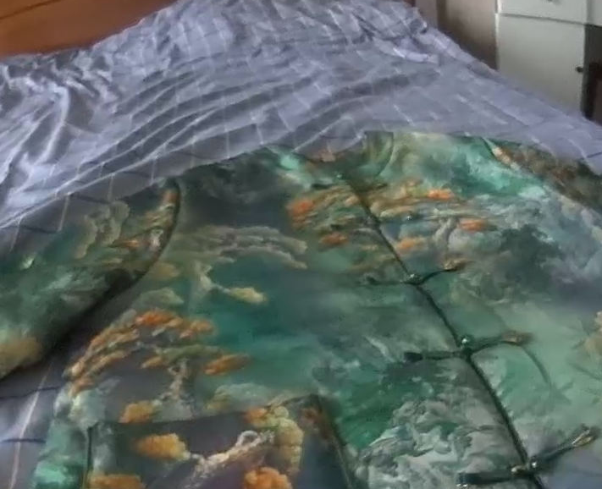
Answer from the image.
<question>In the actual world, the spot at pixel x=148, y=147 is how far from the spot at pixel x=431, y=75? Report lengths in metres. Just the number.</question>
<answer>0.602</answer>
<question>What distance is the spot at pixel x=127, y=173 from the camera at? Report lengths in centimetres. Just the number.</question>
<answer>60.1</answer>
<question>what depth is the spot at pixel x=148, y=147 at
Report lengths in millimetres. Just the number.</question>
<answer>733</answer>
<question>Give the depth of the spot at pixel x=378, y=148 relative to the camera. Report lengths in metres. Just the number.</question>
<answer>0.597</answer>
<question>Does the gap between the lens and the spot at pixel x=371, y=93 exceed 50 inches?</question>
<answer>No</answer>
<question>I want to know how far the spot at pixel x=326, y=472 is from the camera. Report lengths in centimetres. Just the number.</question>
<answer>23.2</answer>
